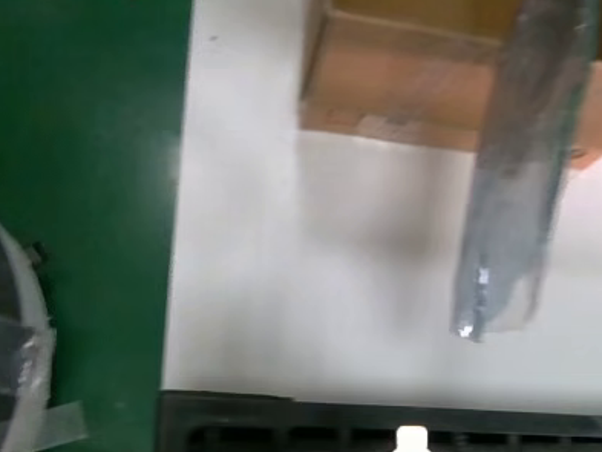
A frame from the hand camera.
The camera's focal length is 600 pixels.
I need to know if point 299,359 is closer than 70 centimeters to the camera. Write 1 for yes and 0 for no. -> 1
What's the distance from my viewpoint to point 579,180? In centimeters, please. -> roughly 60.0 centimeters
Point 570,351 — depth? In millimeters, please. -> roughly 530 millimeters
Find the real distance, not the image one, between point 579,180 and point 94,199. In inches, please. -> roughly 36.0 inches
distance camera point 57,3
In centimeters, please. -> roughly 135.5 centimeters
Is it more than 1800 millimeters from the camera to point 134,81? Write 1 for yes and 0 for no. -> 0
